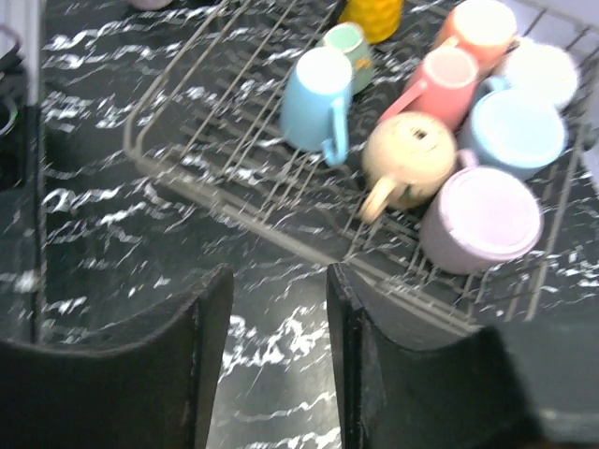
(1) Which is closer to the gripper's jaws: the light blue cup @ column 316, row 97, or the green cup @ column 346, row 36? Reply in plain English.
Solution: Between the light blue cup @ column 316, row 97 and the green cup @ column 346, row 36, the end effector is closest to the light blue cup.
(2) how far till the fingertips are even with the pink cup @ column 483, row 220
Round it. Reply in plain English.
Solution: The remaining forward travel before the fingers are even with the pink cup @ column 483, row 220 is 0.15 metres.
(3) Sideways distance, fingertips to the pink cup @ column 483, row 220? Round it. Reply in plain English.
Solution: To line the gripper up with the pink cup @ column 483, row 220, it needs to move 0.19 metres to the right.
